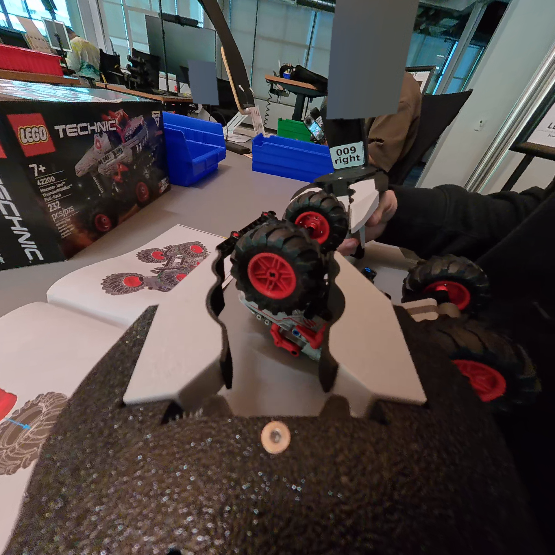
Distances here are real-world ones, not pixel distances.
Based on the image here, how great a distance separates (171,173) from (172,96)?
312.3 cm

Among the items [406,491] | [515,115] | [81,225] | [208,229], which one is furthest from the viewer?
[515,115]

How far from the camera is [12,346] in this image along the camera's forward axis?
0.162m

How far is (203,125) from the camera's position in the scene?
58.3 centimetres

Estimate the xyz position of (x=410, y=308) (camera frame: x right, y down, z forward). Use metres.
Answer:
(0.086, 0.020, 0.150)

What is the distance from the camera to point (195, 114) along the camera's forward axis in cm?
358.2

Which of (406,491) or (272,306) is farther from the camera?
(272,306)

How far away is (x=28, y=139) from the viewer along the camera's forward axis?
0.196m

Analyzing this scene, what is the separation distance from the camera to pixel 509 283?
21.2cm

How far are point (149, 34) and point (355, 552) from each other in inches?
282.85

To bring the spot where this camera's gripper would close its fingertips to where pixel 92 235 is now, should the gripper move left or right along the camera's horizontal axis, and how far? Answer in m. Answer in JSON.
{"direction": "left", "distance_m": 0.223}

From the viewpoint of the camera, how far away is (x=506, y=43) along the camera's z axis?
258.1 centimetres

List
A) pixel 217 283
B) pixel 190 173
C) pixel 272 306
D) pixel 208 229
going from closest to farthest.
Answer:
pixel 217 283 < pixel 272 306 < pixel 208 229 < pixel 190 173

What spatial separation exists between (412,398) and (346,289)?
0.048 m

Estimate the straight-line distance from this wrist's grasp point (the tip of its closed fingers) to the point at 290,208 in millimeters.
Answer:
63

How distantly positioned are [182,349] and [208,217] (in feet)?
1.150

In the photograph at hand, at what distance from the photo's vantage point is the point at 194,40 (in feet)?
15.531

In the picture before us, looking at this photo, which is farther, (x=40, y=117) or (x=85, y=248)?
(x=85, y=248)

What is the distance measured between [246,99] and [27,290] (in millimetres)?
1197

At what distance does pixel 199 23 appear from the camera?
15.923 feet

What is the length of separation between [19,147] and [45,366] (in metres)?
0.177

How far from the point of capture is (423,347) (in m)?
0.075

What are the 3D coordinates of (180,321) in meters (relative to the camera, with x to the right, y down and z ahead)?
(-0.035, 0.016, 0.084)

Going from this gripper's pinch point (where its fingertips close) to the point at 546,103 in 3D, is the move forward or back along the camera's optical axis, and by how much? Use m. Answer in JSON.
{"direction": "forward", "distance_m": 0.394}

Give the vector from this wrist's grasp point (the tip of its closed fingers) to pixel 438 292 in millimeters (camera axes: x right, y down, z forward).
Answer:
(113, 25, 10)

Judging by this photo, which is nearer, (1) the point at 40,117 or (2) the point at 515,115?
(1) the point at 40,117

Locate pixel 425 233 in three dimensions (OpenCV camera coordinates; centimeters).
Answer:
(20.4, -6.1, 32.1)
